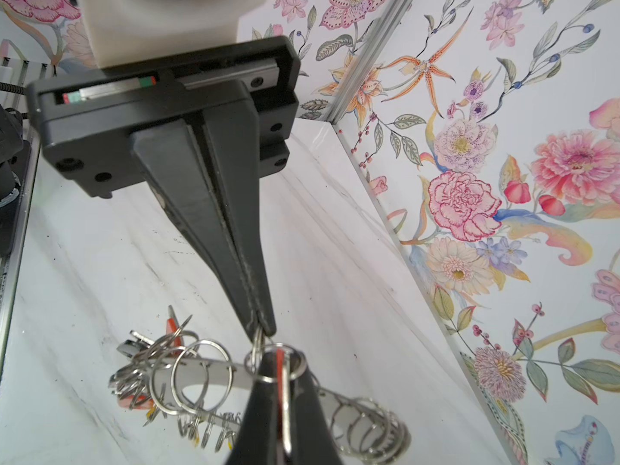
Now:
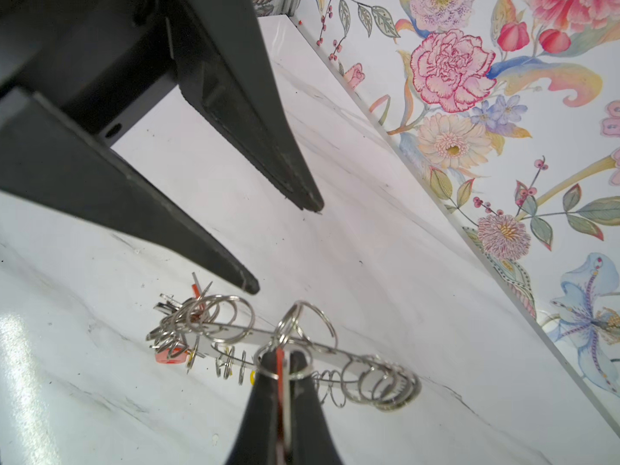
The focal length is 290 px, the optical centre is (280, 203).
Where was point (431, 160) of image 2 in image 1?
[437, 278]
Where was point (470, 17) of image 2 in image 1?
[482, 167]
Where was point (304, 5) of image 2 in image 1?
[346, 119]
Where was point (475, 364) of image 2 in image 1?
out of view
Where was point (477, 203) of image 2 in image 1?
[476, 331]
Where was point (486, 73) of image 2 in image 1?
[493, 215]
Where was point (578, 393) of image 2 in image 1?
out of view
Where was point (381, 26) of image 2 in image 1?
[408, 153]
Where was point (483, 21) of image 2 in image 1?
[493, 173]
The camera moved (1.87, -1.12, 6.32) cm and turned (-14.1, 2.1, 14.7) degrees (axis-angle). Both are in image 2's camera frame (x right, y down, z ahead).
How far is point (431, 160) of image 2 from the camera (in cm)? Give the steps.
Match in image 1: (437, 278)
Lens distortion: small
With the camera's turn undone = (437, 278) rotated by (14.1, -2.1, -14.7) degrees = (426, 166)
Shift in y = 166 - 160 = 6 px, too small to triangulate
Estimated depth ≈ 62.7 cm
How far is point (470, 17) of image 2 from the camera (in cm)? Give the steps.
Match in image 1: (482, 167)
Lens distortion: small, but non-square pixels can throw off triangulation
Estimated depth ≈ 49.1 cm
